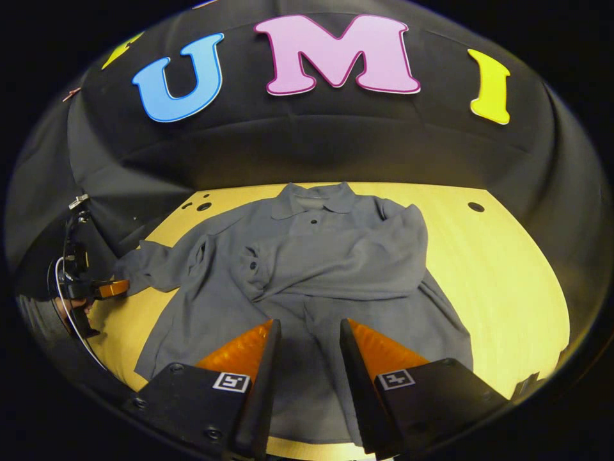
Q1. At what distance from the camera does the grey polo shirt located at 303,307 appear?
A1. I'd estimate 273 millimetres.

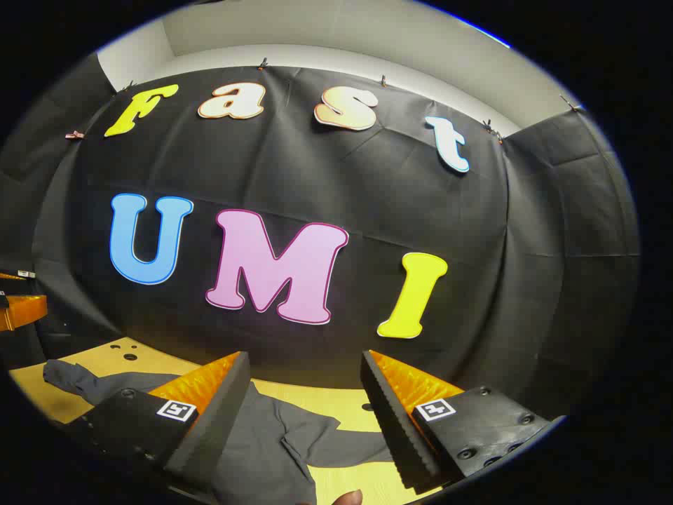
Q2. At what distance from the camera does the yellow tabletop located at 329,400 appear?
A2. I'd estimate 577 millimetres.

